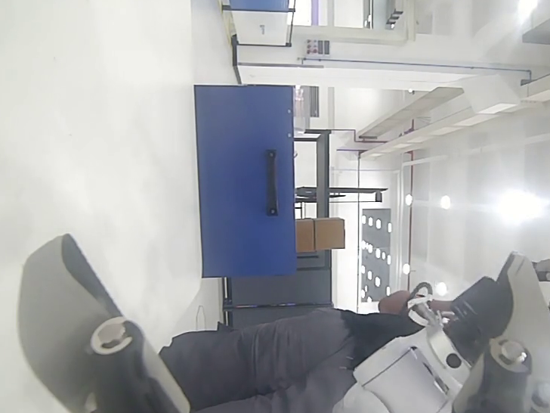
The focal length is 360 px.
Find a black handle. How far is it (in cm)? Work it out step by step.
Pixel: (269, 153)
Opposite edges: (271, 149), (272, 215)
Span in the image = sqrt((272 - 271)^2 + (215 - 149)^2) = 66 px
Real span: about 13.7 cm
Depth = focal length * real span / span in the image = 360 * 13.7 / 66 = 74.7 cm
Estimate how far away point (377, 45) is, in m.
5.81
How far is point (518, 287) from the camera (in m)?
0.10
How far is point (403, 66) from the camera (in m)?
5.79
